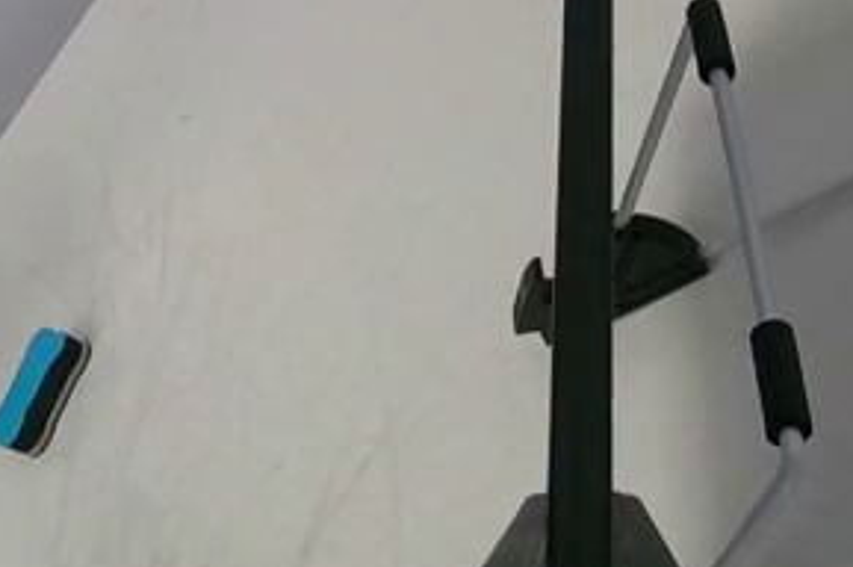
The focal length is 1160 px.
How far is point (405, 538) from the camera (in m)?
0.449
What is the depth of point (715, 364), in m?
0.395
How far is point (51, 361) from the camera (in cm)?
64.2
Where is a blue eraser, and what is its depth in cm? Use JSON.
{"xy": [28, 417], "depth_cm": 63.5}
